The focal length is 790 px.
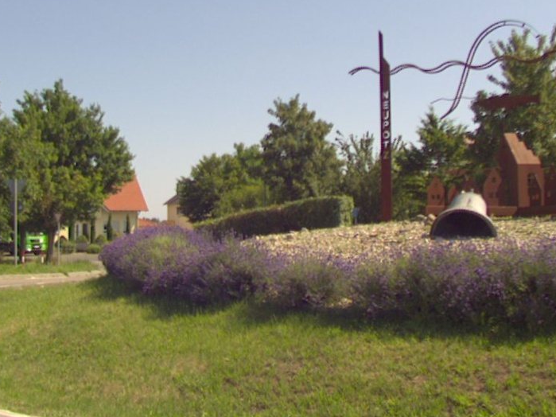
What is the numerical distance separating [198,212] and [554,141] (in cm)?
3696

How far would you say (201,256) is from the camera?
9052 millimetres

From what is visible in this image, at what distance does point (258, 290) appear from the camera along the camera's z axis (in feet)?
29.5

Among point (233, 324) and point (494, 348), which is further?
point (233, 324)

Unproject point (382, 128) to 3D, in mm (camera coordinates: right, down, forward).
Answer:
(1906, -1460, 15184)

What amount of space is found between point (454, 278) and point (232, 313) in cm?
259

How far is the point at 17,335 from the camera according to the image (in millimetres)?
9648

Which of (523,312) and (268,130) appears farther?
(268,130)

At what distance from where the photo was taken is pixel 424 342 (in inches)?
290

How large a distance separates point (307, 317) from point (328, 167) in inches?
1841

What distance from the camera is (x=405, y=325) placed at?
775cm

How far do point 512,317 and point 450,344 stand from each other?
64 centimetres

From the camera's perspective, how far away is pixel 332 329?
8.01 metres

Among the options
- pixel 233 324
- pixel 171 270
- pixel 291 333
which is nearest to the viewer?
pixel 291 333

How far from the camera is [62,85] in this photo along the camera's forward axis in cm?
4604

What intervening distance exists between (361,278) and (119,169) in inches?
1530

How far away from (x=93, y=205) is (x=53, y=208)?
2.06m

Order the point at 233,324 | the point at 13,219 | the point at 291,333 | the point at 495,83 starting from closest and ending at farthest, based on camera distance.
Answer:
the point at 291,333, the point at 233,324, the point at 13,219, the point at 495,83

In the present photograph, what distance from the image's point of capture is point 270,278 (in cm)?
890

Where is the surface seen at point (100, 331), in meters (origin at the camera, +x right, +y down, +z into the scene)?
(-2.04, 1.37, 8.93)

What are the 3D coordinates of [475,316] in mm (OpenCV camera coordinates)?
(1736, 934, 7366)

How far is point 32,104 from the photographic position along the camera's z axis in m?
45.8

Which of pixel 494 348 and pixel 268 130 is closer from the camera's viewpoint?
pixel 494 348
